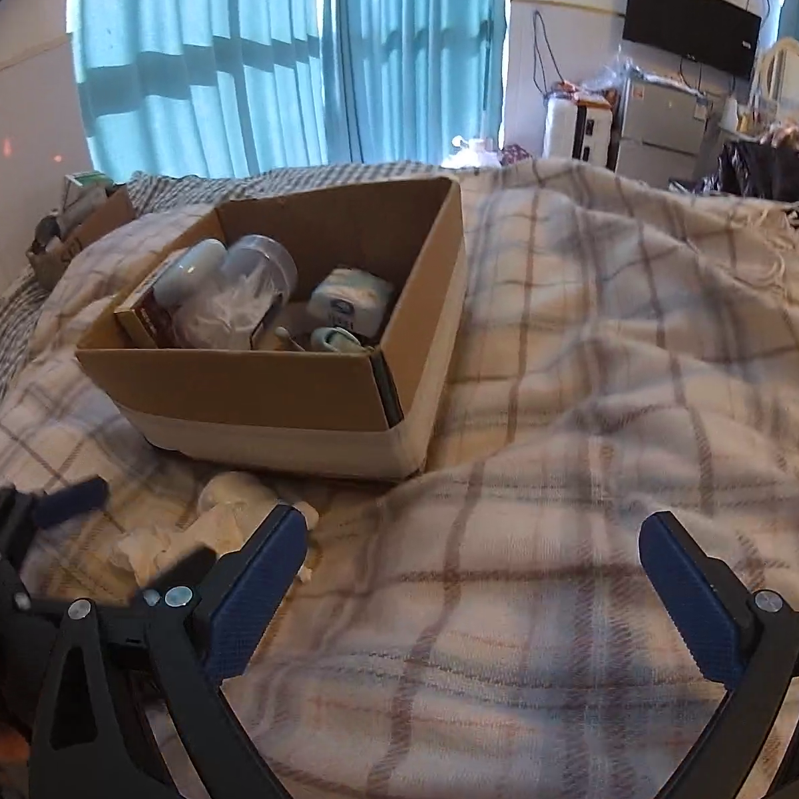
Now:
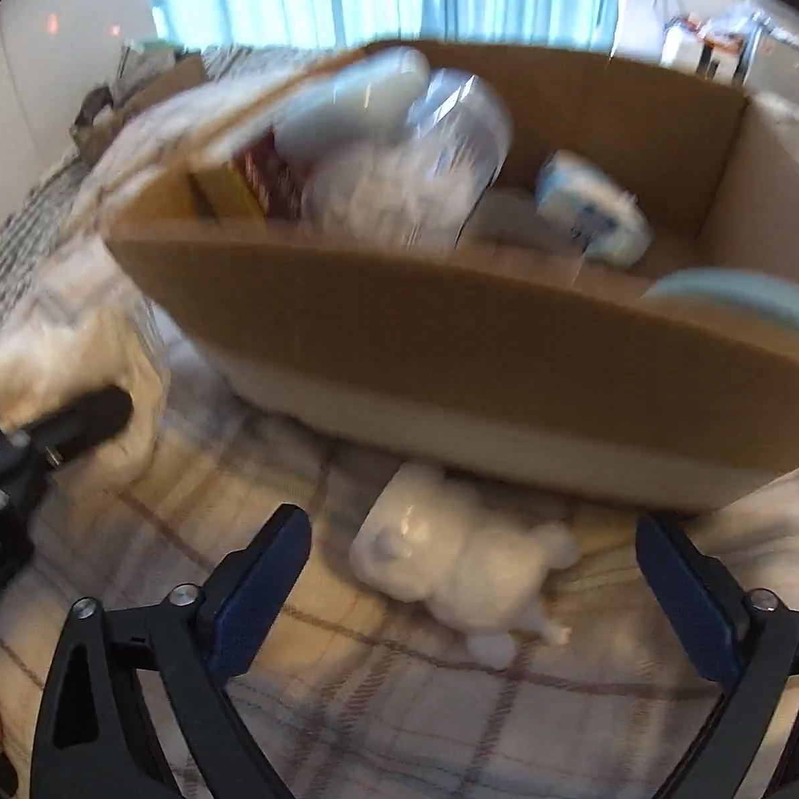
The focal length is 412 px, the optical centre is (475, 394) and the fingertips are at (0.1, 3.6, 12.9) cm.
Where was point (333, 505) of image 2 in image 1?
[201, 504]
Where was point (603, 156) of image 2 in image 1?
[371, 261]
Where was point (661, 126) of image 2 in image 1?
[400, 230]
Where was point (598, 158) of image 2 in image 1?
[366, 263]
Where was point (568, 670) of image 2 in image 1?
[318, 591]
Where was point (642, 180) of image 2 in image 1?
[395, 272]
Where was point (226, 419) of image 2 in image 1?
[147, 464]
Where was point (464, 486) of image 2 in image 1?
[266, 482]
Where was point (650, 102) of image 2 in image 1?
[389, 216]
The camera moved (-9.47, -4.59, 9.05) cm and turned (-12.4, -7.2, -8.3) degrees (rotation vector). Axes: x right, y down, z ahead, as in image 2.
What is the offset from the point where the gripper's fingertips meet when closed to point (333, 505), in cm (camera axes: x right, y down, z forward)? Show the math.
Same point in image 1: (201, 504)
Lens distortion: too large to triangulate
Estimated depth ≈ 14.7 cm
Right of the camera ≈ -5.4 cm
Down from the camera ≈ 4.3 cm
Offset = (right, down, depth) - fingertips = (-5.4, 4.3, 14.7) - (0.1, 3.6, 12.9) = (-5.5, 0.7, 1.8) cm
Between the fingers? no
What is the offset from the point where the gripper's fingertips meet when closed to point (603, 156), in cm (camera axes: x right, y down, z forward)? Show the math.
Same point in image 1: (371, 261)
Lens distortion: too large to triangulate
Estimated depth ≈ 19.4 cm
Right of the camera ≈ 7.2 cm
Down from the camera ≈ -13.3 cm
Offset = (right, down, depth) - fingertips = (7.2, -13.3, 19.4) - (0.1, 3.6, 12.9) = (7.1, -16.9, 6.5) cm
Between the fingers? no
